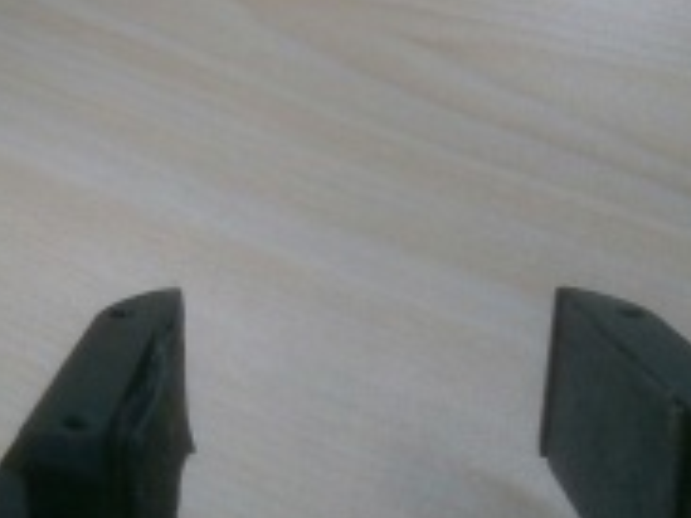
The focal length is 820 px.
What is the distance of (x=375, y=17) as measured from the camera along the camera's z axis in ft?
0.61

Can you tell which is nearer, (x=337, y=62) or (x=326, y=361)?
(x=326, y=361)

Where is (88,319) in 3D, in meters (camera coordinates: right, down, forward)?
(-0.051, 0.012, 0.159)

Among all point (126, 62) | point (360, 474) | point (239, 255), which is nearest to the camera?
point (360, 474)

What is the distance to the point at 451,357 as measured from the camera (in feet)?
0.49

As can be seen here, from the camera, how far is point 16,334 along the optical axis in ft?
0.52

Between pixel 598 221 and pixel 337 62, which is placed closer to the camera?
pixel 598 221

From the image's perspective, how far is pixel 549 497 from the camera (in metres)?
0.14

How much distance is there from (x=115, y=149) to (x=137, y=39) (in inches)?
1.21

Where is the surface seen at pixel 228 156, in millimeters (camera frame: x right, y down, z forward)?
(-25, -21, 174)

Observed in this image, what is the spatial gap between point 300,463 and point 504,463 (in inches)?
1.36

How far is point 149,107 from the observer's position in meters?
0.18

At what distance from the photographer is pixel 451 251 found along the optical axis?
0.520 feet

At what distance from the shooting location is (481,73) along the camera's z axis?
17.7cm

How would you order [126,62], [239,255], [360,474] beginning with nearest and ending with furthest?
1. [360,474]
2. [239,255]
3. [126,62]

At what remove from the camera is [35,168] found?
0.18 meters

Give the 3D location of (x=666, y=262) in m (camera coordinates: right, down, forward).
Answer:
(0.058, 0.001, 0.153)

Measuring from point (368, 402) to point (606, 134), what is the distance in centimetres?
7.2

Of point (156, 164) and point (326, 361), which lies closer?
point (326, 361)

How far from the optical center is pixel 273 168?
171mm

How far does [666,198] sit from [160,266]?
0.10 metres

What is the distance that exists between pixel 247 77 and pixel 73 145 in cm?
4.1

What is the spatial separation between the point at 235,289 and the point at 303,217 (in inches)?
0.79
